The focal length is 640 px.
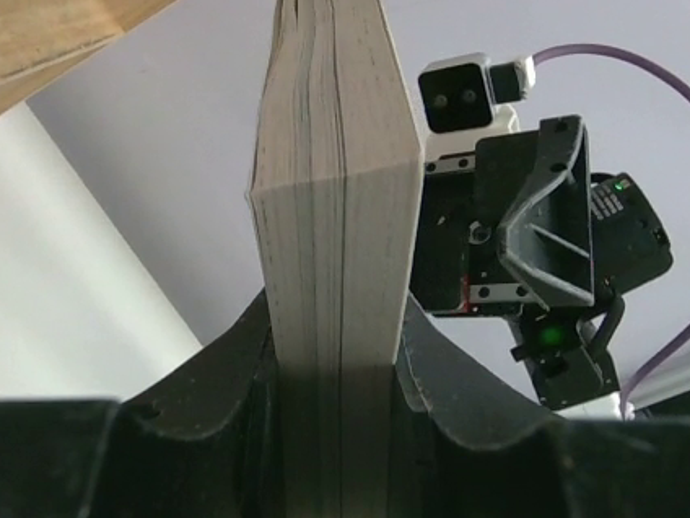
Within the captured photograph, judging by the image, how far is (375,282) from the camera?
0.300ft

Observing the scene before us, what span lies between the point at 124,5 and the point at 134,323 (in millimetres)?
366

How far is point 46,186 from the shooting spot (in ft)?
2.240

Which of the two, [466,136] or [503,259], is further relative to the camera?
[466,136]

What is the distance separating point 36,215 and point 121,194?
14.5 centimetres

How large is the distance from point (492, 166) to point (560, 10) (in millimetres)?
414

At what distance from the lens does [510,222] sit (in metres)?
0.259

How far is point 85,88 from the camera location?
2.426ft

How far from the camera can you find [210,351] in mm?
102

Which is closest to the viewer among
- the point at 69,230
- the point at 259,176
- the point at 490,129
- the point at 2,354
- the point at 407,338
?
the point at 259,176

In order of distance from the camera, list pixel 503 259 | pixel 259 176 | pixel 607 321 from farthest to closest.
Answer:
pixel 607 321 → pixel 503 259 → pixel 259 176

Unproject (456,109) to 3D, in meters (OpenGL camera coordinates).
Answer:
(0.068, 0.091, -0.384)

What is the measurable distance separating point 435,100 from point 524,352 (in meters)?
0.180

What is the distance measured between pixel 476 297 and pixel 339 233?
0.264m

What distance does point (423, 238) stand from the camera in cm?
36.4

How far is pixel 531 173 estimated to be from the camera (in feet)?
1.007

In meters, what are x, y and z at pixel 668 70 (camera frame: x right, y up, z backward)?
(0.356, 0.207, -0.689)

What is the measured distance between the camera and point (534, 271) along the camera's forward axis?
27.5cm

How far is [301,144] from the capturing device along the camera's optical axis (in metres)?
0.088

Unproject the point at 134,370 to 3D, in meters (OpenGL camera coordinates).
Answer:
(-0.228, -0.120, -0.693)

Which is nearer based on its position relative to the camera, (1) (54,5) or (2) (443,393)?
(2) (443,393)

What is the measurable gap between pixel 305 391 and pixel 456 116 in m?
0.315
